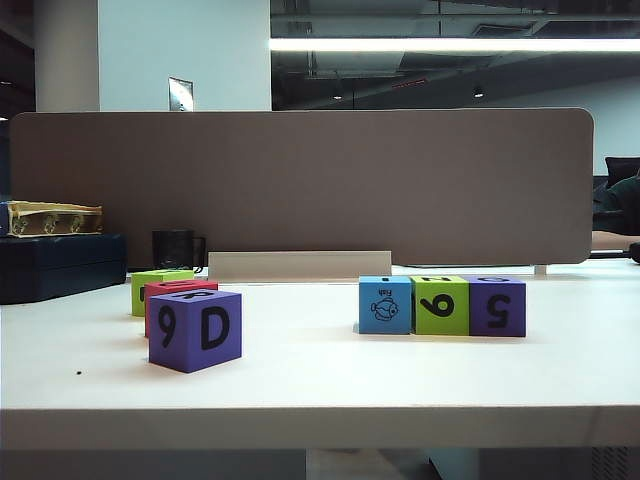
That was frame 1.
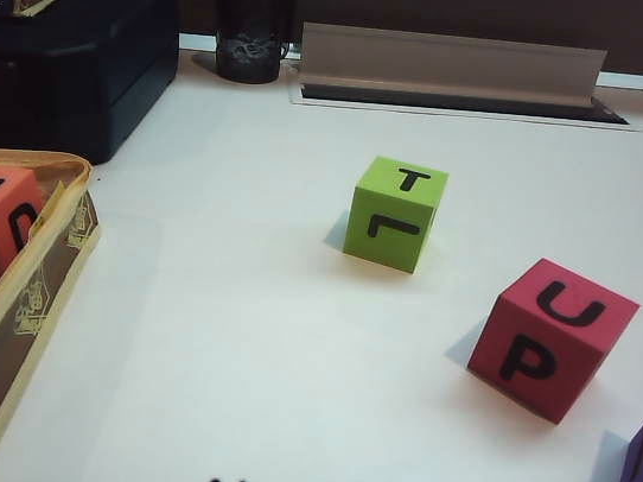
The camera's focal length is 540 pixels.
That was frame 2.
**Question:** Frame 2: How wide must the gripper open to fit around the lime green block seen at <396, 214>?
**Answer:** 0.052 m.

